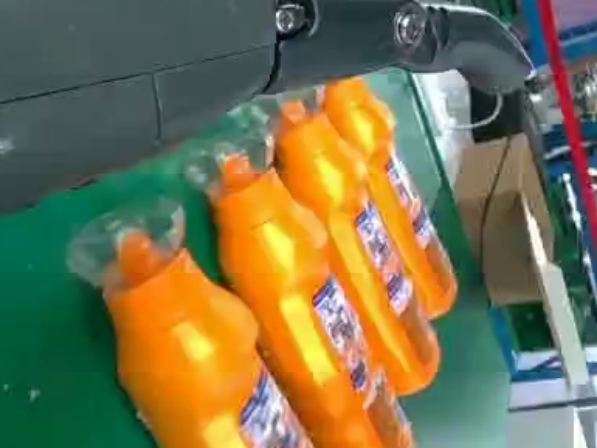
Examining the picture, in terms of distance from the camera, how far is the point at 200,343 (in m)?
0.35

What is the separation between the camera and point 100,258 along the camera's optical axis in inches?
13.52

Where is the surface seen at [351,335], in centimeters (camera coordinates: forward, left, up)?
(48.2, -3.9, -8.1)

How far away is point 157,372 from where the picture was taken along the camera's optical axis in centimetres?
35.2

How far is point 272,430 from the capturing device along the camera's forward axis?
1.266ft

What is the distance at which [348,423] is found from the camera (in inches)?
18.40

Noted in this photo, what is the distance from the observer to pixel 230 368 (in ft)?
1.18

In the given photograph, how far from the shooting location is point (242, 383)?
0.37 metres

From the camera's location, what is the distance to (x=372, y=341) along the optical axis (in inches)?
22.35

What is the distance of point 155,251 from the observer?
35.0 cm
